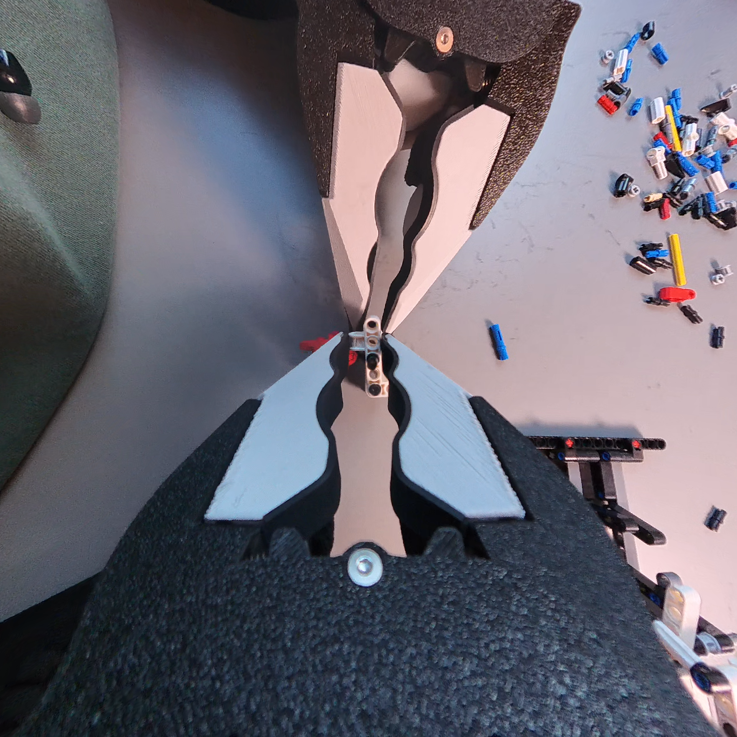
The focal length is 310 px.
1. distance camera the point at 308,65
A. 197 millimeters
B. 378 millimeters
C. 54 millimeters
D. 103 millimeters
D
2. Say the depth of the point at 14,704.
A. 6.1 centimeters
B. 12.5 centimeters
B
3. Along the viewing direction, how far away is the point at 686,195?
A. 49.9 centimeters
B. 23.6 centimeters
B
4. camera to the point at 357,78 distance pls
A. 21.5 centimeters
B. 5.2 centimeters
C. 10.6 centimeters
C
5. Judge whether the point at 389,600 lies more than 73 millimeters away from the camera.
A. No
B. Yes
A
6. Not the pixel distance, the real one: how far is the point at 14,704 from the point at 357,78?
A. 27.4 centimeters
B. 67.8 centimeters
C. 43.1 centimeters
A
